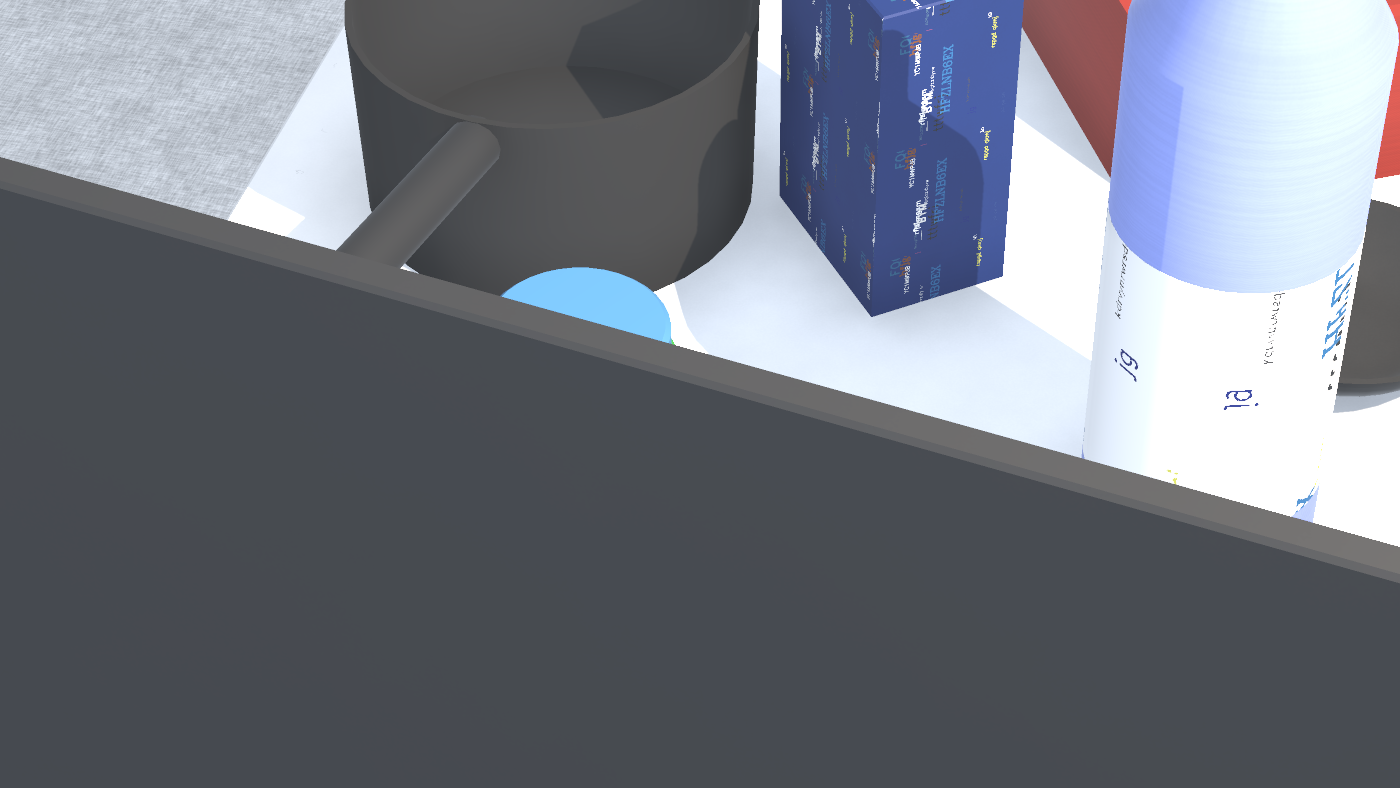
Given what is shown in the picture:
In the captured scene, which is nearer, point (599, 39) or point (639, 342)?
point (639, 342)

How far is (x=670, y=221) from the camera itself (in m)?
1.243

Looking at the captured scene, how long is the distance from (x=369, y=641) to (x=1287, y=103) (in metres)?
0.463

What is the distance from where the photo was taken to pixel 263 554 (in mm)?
604

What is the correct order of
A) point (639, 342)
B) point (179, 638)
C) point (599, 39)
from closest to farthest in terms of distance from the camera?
point (639, 342) < point (179, 638) < point (599, 39)

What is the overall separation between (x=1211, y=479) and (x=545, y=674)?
21.00 inches

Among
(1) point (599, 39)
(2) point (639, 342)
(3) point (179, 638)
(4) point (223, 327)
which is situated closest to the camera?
(2) point (639, 342)

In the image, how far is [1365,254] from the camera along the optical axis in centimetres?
125.9

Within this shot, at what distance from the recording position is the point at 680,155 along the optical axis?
122.3cm

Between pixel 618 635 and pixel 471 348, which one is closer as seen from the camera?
pixel 471 348

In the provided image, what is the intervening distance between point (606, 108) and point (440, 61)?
0.076 m

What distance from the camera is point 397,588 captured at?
0.593 meters

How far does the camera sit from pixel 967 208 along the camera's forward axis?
1233 millimetres

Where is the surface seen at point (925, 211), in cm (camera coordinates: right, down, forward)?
(9.0, -7.3, 122.4)

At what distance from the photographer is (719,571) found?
0.552 m

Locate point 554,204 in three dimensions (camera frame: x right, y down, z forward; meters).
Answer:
(-0.058, -0.075, 1.217)

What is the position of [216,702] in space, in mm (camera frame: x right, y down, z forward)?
(-102, 65, 643)

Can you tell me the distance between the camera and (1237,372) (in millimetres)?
1046

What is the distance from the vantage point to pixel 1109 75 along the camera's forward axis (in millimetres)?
1293

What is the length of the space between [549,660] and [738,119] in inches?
26.83

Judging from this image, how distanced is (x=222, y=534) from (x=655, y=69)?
77.9 cm

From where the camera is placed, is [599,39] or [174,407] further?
[599,39]

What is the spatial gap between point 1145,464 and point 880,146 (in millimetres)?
181
